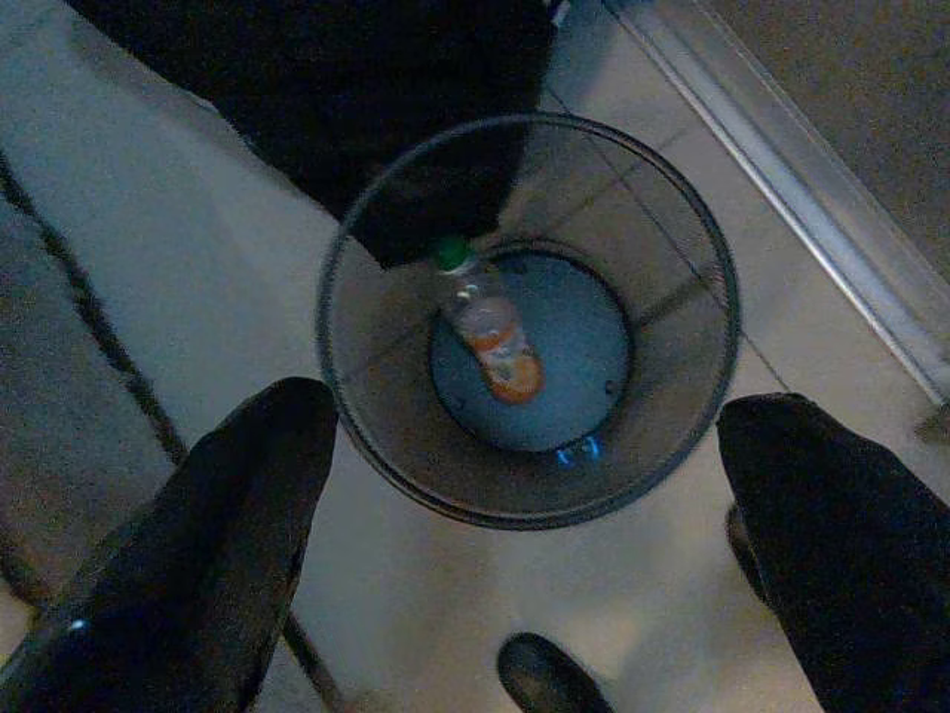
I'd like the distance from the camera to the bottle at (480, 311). about 0.517 m
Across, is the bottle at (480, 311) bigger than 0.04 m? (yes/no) yes
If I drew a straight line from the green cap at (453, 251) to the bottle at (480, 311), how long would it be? about 0.062 m
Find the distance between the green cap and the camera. about 0.478 m
